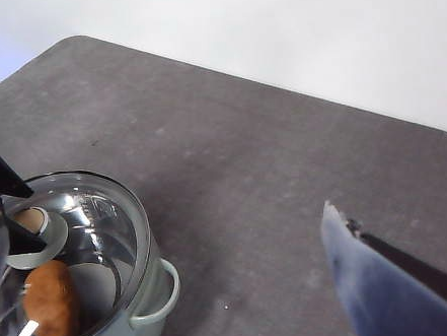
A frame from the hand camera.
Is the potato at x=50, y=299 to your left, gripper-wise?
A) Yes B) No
A) Yes
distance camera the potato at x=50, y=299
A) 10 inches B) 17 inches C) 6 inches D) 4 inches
B) 17 inches
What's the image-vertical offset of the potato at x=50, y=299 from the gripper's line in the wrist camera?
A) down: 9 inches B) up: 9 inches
A) down: 9 inches
